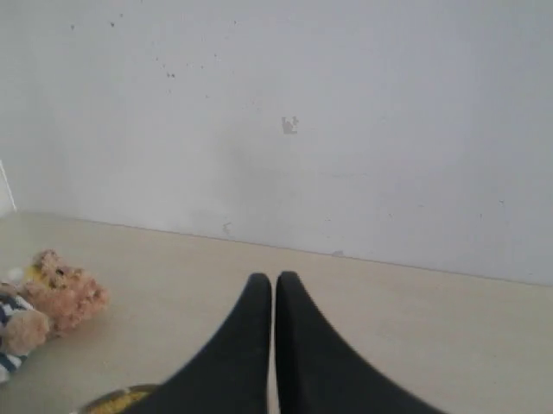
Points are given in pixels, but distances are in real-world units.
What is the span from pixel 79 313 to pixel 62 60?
0.46m

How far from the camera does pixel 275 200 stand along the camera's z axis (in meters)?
0.75

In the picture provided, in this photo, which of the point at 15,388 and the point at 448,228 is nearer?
the point at 15,388

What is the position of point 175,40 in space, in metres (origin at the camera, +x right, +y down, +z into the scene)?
(-0.158, -0.237, 0.681)

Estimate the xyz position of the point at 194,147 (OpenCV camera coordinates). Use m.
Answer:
(-0.142, -0.075, 0.752)

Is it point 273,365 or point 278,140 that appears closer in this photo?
point 273,365

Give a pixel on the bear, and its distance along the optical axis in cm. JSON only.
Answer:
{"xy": [52, 297], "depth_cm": 52.9}

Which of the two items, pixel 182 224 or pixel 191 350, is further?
pixel 182 224

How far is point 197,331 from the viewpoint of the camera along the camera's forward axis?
0.58m

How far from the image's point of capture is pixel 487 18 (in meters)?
0.54

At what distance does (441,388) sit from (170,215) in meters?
0.56

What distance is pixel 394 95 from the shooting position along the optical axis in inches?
24.07

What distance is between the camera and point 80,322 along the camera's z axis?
2.001 ft

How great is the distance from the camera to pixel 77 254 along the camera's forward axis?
0.80 metres

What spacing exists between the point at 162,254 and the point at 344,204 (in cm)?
34.2

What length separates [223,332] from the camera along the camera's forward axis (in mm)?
84

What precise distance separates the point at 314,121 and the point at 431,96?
0.17 m

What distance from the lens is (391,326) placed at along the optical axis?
577 millimetres
